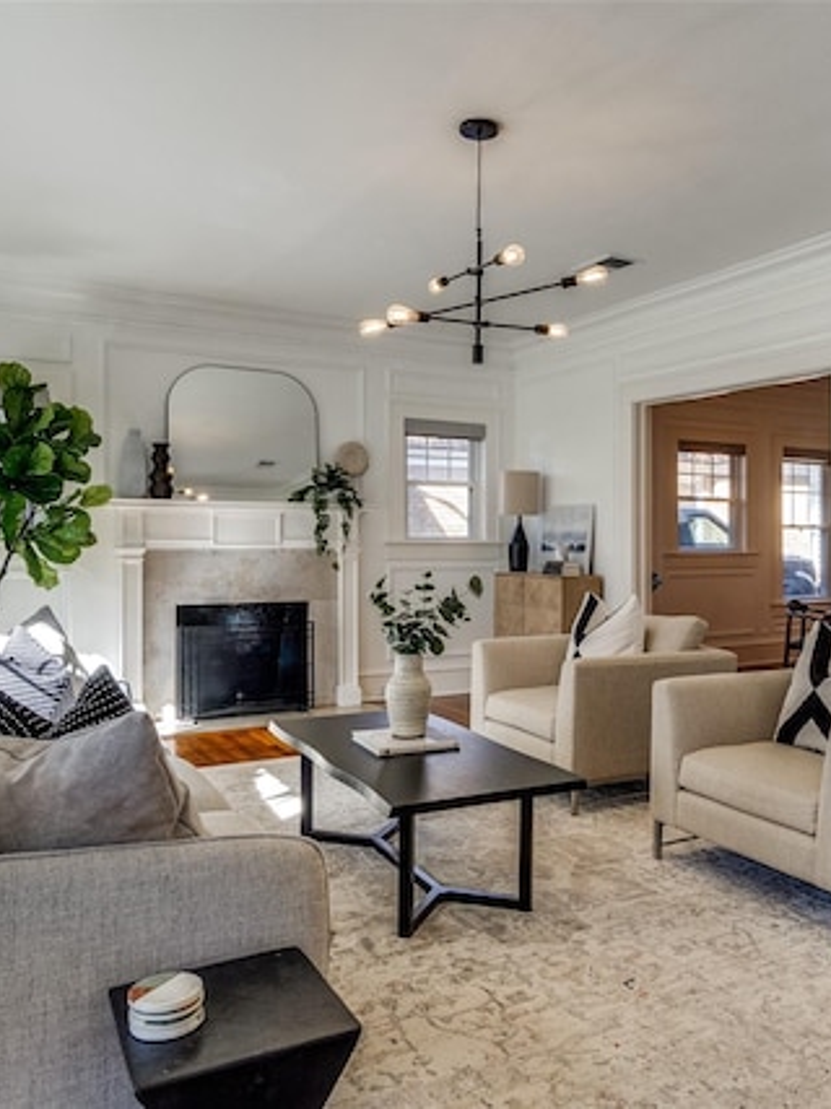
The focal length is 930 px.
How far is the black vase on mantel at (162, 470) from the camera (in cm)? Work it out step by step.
Edges: (161, 441), (161, 499)
Real span ≈ 37.3 cm
Span in pixels = 499 - 441 = 58 px
Depth = focal length × real span / span in pixels = 930 × 37.3 / 58 = 598.1 cm
